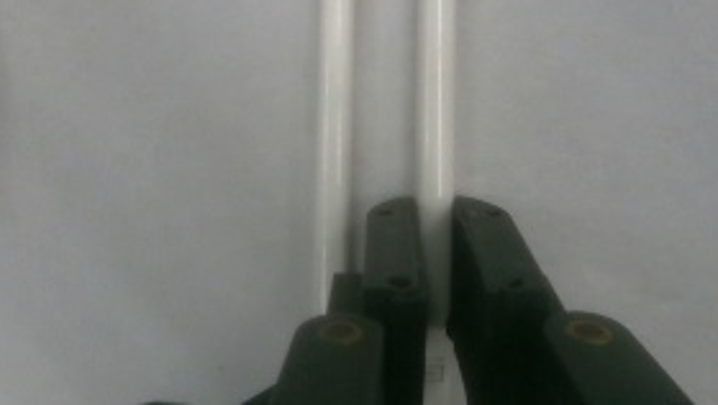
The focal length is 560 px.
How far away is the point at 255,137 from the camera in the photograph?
0.351ft

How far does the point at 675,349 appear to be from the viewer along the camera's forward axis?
11.0 centimetres

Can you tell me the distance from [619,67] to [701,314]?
52 mm

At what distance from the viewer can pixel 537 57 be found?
10.2 cm

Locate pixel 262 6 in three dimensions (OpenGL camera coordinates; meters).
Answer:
(-0.018, 0.036, -0.103)

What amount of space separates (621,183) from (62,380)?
120mm

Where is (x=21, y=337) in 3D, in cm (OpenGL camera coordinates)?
(-6.9, -2.8, -11.7)

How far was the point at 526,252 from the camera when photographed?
0.248 feet

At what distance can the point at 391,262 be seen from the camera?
0.245 feet

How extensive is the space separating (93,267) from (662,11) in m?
0.120

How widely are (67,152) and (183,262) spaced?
30 mm

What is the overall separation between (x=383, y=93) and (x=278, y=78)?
0.020m

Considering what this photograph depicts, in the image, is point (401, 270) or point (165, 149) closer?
point (401, 270)

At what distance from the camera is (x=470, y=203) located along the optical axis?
0.094 meters

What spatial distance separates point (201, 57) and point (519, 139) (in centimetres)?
6.2

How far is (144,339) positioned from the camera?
4.55 inches

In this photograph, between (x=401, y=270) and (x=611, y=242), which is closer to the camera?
(x=401, y=270)

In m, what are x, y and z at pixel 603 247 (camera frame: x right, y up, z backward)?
(0.048, -0.009, -0.107)

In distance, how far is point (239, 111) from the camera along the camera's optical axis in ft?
0.349

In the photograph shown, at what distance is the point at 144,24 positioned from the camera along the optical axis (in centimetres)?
10.4

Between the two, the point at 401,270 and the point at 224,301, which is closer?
the point at 401,270
